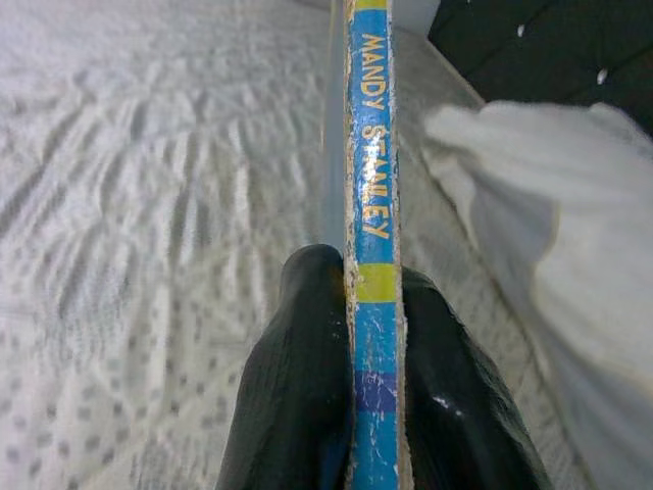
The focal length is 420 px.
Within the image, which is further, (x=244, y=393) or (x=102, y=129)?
(x=102, y=129)

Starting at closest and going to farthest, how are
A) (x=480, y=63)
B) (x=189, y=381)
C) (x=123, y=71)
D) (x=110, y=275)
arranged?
(x=189, y=381) → (x=110, y=275) → (x=123, y=71) → (x=480, y=63)

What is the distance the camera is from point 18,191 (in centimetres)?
38.5

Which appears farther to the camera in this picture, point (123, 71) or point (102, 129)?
point (123, 71)

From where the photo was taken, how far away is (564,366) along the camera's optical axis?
0.38 metres

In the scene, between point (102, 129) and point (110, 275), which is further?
point (102, 129)

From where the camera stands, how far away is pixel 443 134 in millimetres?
585

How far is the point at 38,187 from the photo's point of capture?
1.295 ft

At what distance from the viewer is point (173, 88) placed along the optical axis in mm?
610

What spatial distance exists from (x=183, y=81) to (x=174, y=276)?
15.66 inches

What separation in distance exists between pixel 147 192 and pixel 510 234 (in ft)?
1.30

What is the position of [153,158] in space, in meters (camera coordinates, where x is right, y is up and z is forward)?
(-0.206, 0.099, 0.476)

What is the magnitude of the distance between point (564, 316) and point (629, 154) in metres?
0.23

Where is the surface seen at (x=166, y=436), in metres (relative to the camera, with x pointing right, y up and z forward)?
(-0.109, -0.128, 0.272)

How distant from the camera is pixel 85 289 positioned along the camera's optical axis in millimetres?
331

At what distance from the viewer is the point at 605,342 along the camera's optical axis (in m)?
0.34

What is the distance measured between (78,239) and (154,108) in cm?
26.1

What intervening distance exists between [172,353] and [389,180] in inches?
11.42

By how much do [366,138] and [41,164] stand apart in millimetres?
458

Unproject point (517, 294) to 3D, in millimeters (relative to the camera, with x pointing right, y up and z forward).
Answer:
(200, -54, 441)

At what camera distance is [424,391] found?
0.195 feet

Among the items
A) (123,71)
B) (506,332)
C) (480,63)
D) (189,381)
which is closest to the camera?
(189,381)

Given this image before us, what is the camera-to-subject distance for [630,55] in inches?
26.07
